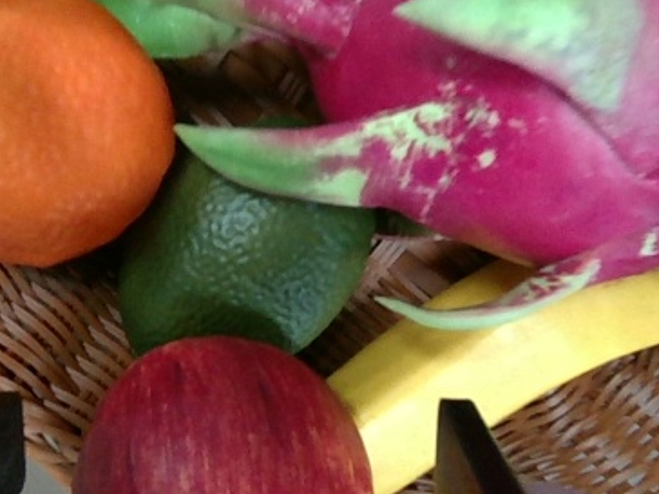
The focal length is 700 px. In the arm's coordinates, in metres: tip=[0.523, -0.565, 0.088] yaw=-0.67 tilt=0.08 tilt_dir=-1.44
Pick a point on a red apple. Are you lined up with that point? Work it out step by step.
Red apple: at (225, 475)
Going straight down, the gripper lands at: (231, 439)
Gap right in the picture ~ -0.001 m
Gap up in the picture ~ 0.004 m
Picture right, in the arm's axes = (cos(yaw), sin(yaw)) = (cos(-0.67), sin(-0.67)) = (0.784, -0.621)
Picture up, in the arm's axes = (-sin(yaw), cos(yaw)) = (0.621, 0.784)
Move = gap right * picture right + gap up * picture up = -0.001 * (0.784, -0.621) + 0.004 * (0.621, 0.784) = (0.002, 0.004) m
Goal = tip + move = (0.523, -0.565) + (0.002, 0.004) = (0.525, -0.561) m
Distance to move = sqrt(0.002**2 + 0.004**2) = 0.004 m
Lined up (within 0.02 m)? 0.004 < 0.02, so yes
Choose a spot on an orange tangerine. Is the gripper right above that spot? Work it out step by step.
Orange tangerine: at (35, 122)
Going straight down, the gripper lands at: (231, 439)
Gap right in the picture ~ -0.041 m
Gap up in the picture ~ 0.076 m
Picture right, in the arm's axes = (cos(yaw), sin(yaw)) = (cos(-0.67), sin(-0.67)) = (0.784, -0.621)
Picture up, in the arm's axes = (-sin(yaw), cos(yaw)) = (0.621, 0.784)
Move = gap right * picture right + gap up * picture up = -0.041 * (0.784, -0.621) + 0.076 * (0.621, 0.784) = (0.015, 0.085) m
Goal = tip + move = (0.523, -0.565) + (0.015, 0.085) = (0.538, -0.480) m
Distance to move = sqrt(0.015**2 + 0.085**2) = 0.086 m
Lined up (within 0.02 m)? 0.086 >= 0.02, so no
